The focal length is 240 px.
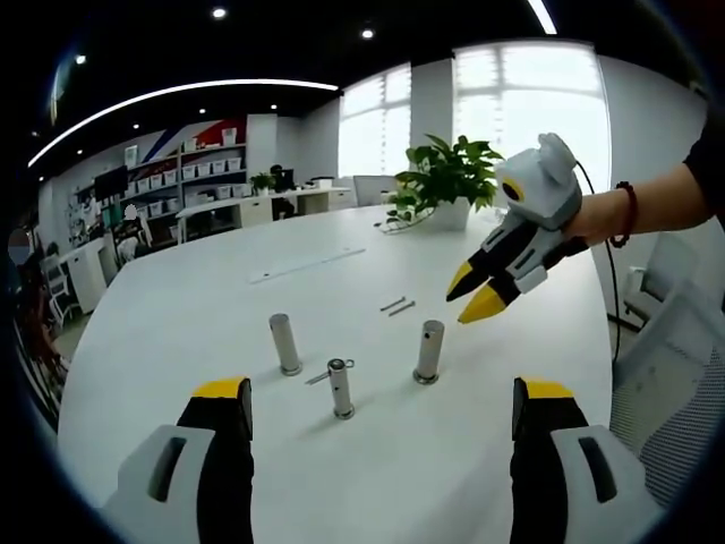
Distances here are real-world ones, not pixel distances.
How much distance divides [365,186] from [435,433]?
5.776 ft

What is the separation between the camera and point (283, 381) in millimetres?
215

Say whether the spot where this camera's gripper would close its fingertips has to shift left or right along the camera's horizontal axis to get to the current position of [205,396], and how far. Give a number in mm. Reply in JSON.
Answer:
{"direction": "left", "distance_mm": 74}

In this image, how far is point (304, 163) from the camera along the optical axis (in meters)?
5.148

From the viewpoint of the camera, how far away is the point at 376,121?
330.5cm

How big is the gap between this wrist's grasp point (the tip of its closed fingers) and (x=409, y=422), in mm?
93

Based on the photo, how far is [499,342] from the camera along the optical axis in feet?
0.889

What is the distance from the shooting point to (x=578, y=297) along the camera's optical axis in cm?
37.3

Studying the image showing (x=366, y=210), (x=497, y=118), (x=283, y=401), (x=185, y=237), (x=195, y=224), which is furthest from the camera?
(x=195, y=224)

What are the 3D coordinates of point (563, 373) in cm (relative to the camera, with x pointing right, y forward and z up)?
(22.1, 20.4, -11.5)

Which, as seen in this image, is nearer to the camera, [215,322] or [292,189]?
[215,322]

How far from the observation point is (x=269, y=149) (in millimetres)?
4409

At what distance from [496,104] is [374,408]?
9.389 ft

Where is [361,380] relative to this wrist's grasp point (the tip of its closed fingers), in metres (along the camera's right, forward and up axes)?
(-0.019, 0.108, -0.045)

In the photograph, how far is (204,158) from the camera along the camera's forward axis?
3.498m

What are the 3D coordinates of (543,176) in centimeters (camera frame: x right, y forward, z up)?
(13.9, 15.3, 8.4)

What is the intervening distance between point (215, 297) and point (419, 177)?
0.707 m

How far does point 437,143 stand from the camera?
0.758 metres

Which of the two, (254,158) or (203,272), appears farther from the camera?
(254,158)

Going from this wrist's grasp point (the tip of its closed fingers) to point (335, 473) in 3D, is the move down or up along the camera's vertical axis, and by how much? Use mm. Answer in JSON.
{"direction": "down", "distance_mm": 86}

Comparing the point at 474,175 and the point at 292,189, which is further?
the point at 292,189

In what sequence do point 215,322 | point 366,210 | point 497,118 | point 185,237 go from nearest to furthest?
point 215,322 < point 366,210 < point 497,118 < point 185,237

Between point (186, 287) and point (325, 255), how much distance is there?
0.339m

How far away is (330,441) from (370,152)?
4.044 meters

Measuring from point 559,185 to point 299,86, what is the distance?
5.400m

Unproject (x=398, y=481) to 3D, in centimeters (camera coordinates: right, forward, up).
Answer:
(1.5, 12.6, -14.8)

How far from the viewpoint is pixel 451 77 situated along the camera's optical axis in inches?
80.40
